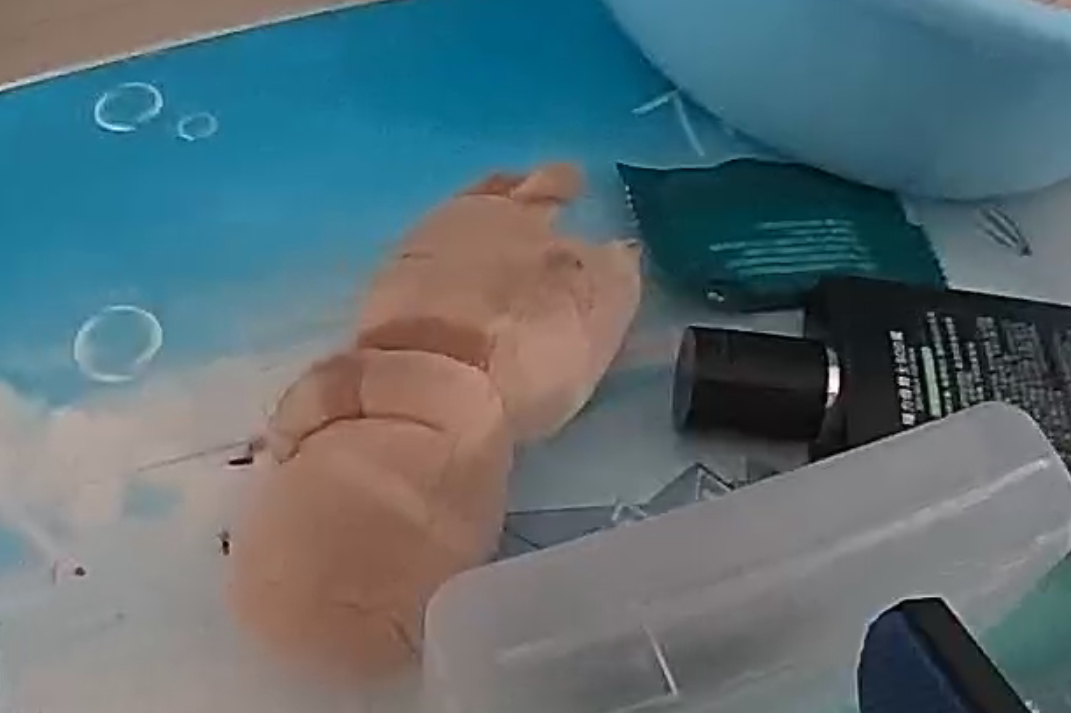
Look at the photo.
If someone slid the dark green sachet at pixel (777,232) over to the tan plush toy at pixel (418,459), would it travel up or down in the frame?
down
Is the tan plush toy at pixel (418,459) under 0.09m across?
yes
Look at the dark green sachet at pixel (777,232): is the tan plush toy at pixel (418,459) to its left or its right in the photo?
left
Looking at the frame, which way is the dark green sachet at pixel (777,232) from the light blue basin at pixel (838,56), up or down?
down
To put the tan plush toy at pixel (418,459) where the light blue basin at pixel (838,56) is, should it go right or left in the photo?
right
